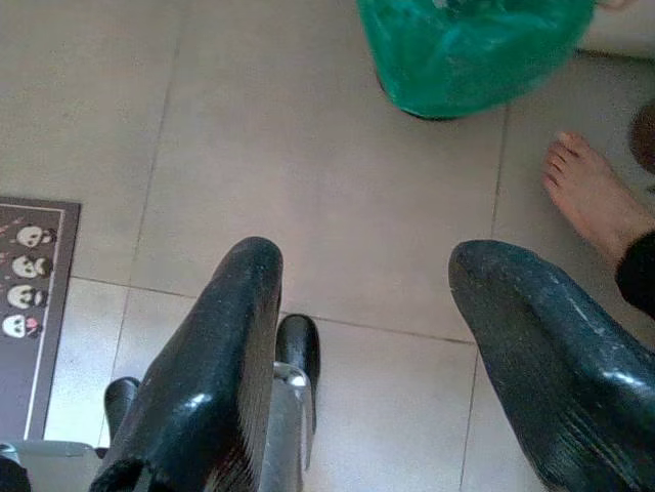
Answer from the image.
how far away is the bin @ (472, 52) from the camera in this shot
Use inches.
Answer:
16.9 inches.
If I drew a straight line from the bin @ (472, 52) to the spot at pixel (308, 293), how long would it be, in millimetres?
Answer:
405 millimetres.
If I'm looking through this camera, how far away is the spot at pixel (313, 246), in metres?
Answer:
0.667 metres.
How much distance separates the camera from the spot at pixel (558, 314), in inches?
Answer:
2.5 inches.
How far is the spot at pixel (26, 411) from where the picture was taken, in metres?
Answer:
0.660 metres.
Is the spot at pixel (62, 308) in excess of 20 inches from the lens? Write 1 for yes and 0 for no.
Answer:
1
